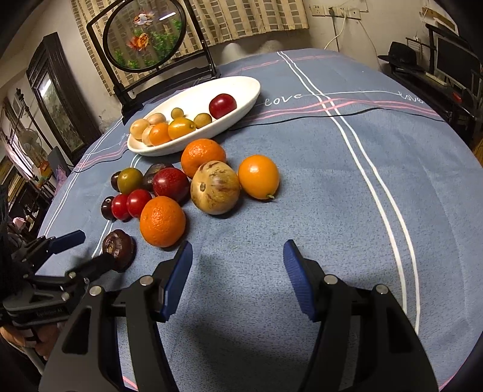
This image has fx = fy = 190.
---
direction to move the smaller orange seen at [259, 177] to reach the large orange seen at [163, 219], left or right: left
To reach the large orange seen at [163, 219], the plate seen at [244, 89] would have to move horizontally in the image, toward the left.
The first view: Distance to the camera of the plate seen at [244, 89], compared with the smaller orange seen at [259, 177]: farther.
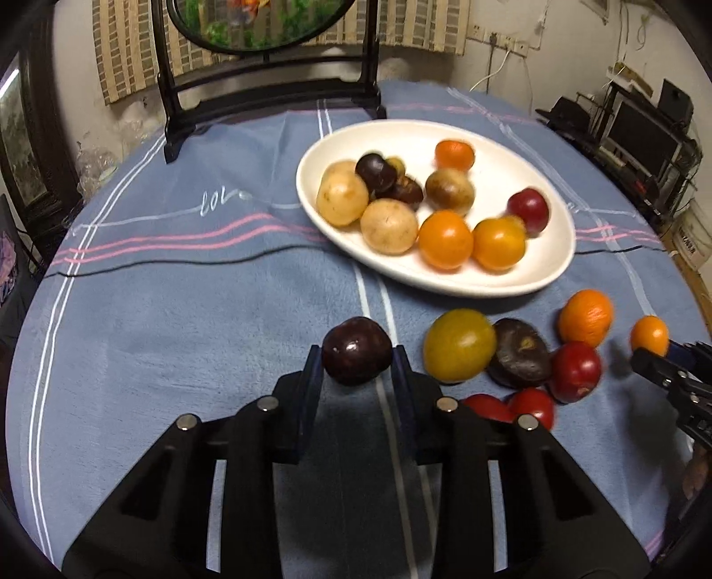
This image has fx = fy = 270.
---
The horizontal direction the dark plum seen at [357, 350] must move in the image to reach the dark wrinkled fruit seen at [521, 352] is right.
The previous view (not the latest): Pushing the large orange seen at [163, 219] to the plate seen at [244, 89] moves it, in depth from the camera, farther
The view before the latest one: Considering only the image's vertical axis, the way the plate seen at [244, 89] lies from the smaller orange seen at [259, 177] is up.
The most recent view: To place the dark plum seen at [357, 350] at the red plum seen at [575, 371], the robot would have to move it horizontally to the right in the image.
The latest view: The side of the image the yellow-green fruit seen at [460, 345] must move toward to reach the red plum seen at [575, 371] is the right.
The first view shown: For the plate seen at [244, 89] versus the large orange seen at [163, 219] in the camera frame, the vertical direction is up.
